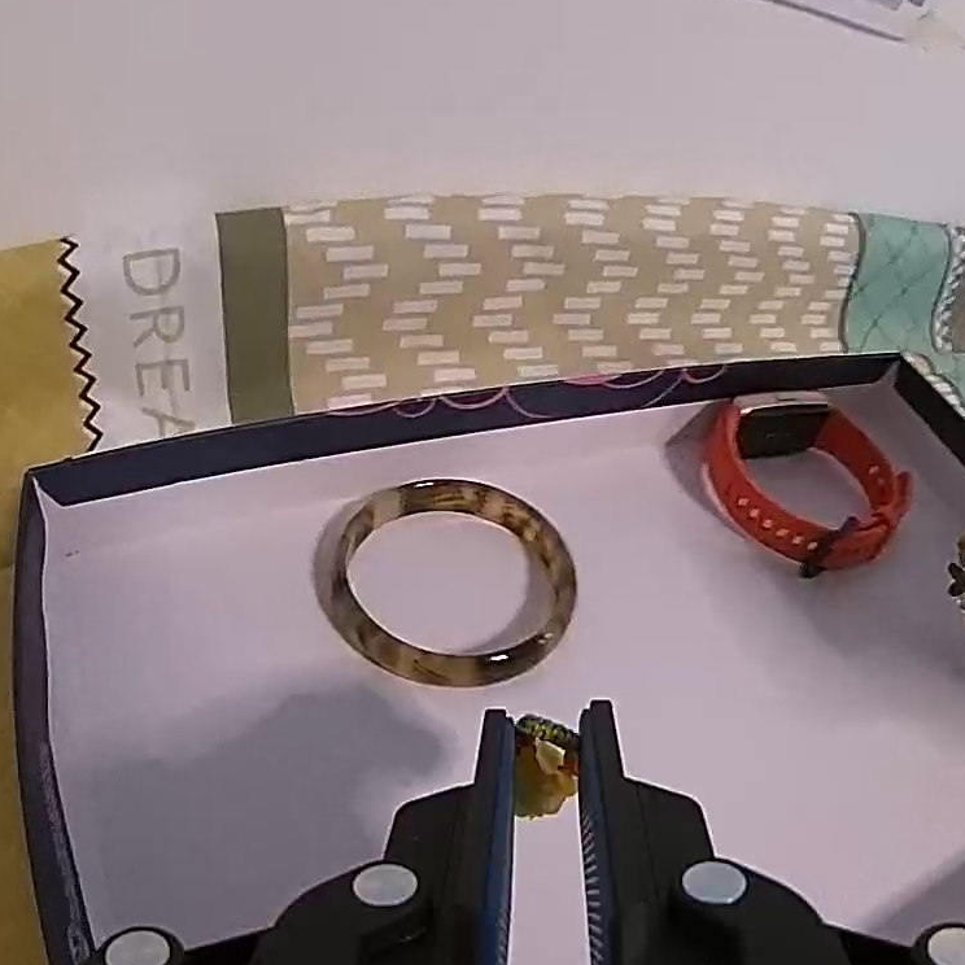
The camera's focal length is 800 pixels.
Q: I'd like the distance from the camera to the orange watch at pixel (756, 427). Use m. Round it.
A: 0.25 m
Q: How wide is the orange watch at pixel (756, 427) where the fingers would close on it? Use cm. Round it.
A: 7 cm
